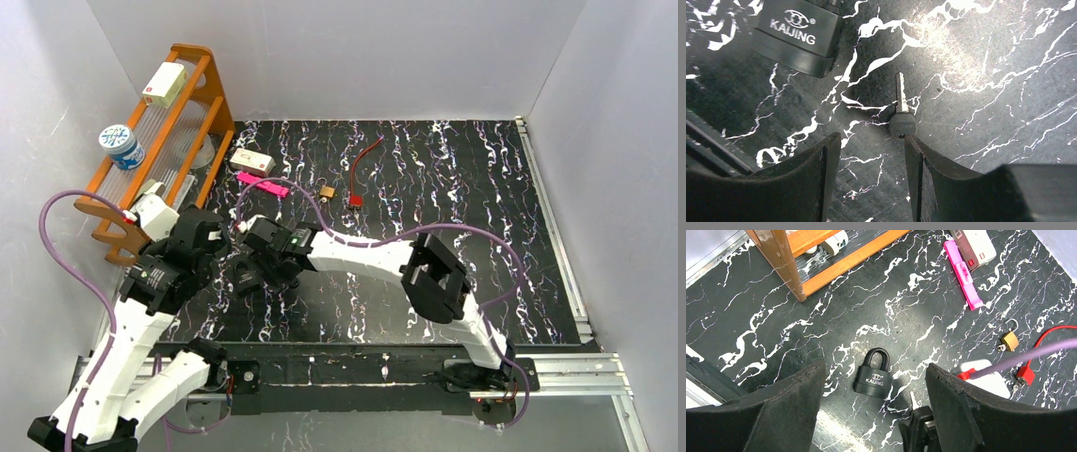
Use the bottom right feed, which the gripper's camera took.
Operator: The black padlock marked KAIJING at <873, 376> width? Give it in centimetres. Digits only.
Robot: 6.0
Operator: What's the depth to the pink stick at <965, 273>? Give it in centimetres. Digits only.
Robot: 42.6
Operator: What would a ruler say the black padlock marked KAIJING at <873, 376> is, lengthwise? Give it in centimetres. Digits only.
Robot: 8.8
